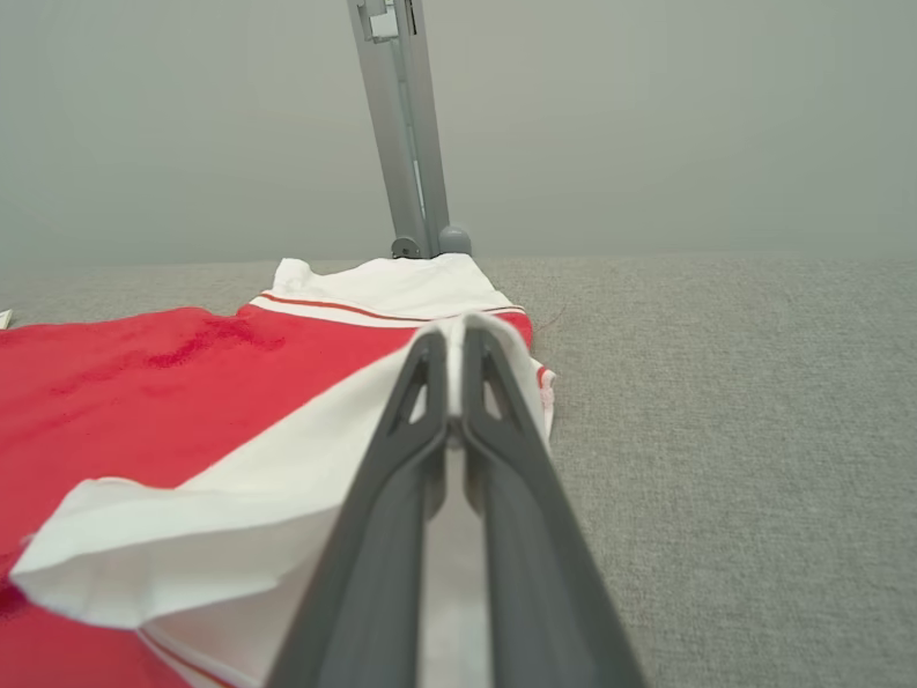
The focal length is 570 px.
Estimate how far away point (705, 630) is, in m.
0.17
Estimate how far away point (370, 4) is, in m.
0.54
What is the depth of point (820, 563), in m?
0.18
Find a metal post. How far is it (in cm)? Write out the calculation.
Location: (383, 60)
Endpoints: (362, 76), (430, 64)
Size in pixels = √((430 − 362)² + (76 − 64)²) = 69 px
True size ≈ 7.2 cm
Depth = focal length × true size ÷ size in pixels = 570 × 7.2 ÷ 69 = 59.5 cm
